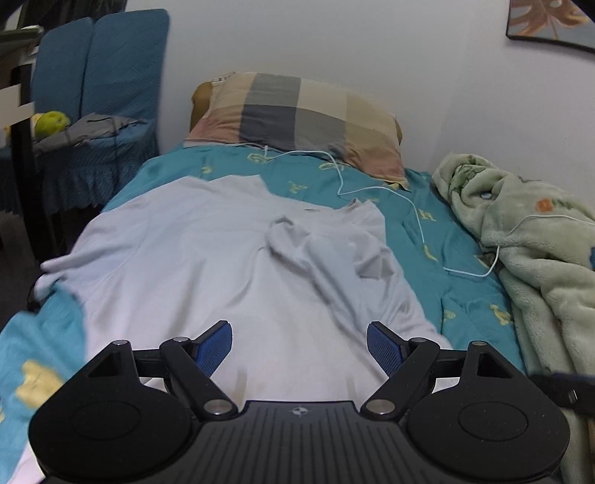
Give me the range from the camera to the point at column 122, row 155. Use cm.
Approximately 67.7 cm.

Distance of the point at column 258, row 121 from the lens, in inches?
The camera is 30.5 in from the point at column 258, row 121.

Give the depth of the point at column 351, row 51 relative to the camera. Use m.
0.906 m.

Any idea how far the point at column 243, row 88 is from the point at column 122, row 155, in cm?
It's about 44.9 cm.

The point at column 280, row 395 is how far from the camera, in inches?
Close to 8.0 in.

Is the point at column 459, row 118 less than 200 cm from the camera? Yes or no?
yes

